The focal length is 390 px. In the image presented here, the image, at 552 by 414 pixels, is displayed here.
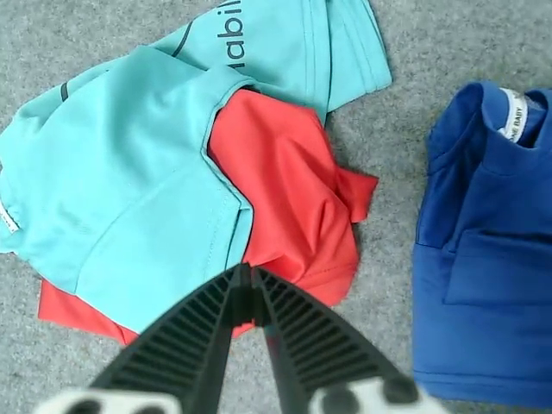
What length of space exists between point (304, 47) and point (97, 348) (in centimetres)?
27.8

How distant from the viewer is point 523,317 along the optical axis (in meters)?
0.25

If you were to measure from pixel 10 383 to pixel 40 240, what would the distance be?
0.15 meters

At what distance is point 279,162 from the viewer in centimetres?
24.2

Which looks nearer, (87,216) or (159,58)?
(87,216)

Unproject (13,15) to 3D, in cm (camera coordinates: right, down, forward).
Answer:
(-22.3, -16.4, 33.0)

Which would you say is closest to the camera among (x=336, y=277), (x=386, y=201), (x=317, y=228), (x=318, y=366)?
(x=318, y=366)

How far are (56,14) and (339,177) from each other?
0.27 m

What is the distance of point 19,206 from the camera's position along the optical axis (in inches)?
10.68

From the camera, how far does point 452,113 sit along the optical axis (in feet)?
0.86

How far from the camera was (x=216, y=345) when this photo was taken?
97 mm

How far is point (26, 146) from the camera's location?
0.26 meters

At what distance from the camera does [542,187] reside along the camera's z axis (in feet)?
0.80

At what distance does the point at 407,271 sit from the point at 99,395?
236 mm

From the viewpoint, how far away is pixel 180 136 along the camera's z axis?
24.2cm

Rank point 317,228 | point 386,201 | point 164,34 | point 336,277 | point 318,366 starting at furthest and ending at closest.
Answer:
point 164,34
point 386,201
point 336,277
point 317,228
point 318,366

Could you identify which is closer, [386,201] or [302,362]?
[302,362]

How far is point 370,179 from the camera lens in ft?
0.89

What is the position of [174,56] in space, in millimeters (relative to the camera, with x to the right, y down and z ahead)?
(-74, -112, 288)

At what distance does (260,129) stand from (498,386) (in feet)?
0.74

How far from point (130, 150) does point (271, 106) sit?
0.09 meters

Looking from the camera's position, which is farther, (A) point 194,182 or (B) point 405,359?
(B) point 405,359

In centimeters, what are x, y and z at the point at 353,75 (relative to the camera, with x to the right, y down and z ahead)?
(5.5, -9.2, 27.2)
